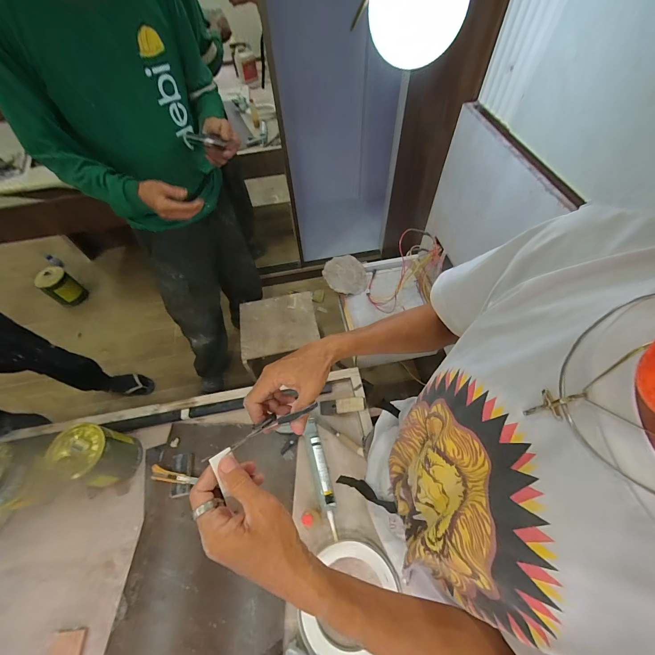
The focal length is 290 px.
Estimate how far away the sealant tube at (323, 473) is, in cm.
94.7
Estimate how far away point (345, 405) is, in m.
1.060
